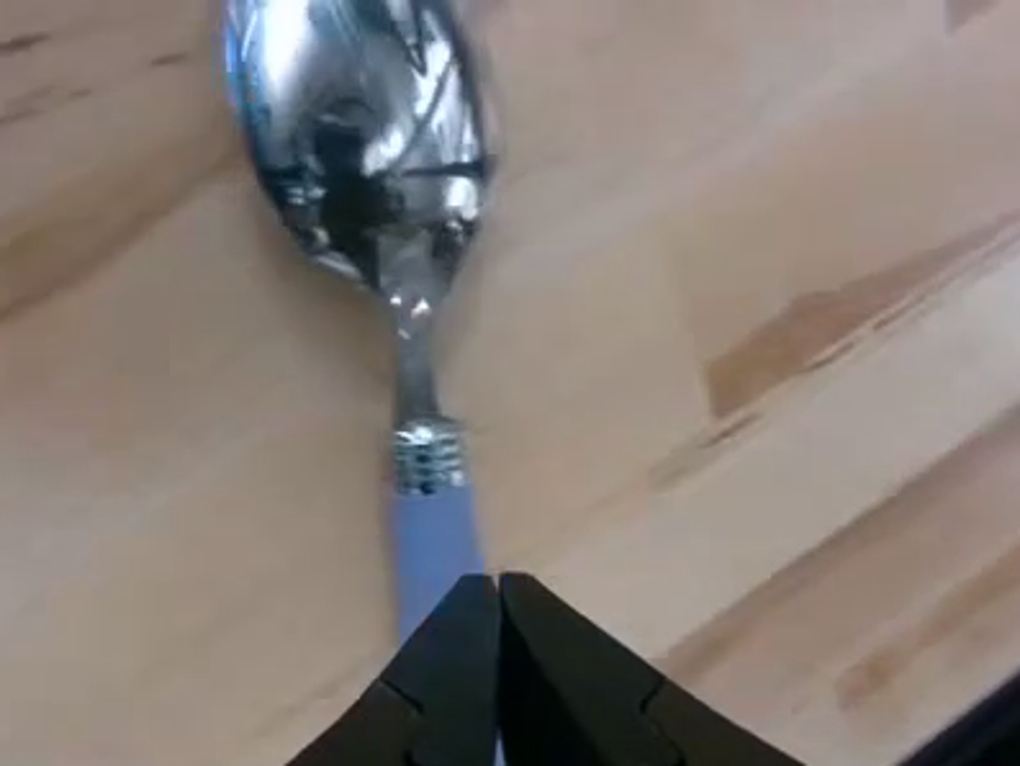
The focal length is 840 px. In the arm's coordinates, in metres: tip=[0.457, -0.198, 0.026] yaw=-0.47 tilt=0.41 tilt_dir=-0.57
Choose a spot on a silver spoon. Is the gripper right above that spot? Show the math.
Silver spoon: at (350, 68)
Where the gripper would land: (441, 551)
Error right in the image ≈ -0.012 m
Error up in the image ≈ 0.066 m
Image right, in the arm's axes = (cos(yaw), sin(yaw)) = (cos(-0.47), sin(-0.47)) = (0.892, -0.453)
Image up, in the arm's axes = (-sin(yaw), cos(yaw)) = (0.453, 0.892)
Move = error right × image right + error up × image up = -0.012 × (0.892, -0.453) + 0.066 × (0.453, 0.892) = (0.019, 0.064) m
New position = tip + move = (0.457, -0.198) + (0.019, 0.064) = (0.476, -0.134) m
Distance to move = √(0.019² + 0.064²) = 0.067 m
Lined up (within 0.02 m)? 0.067 ≥ 0.02, so no
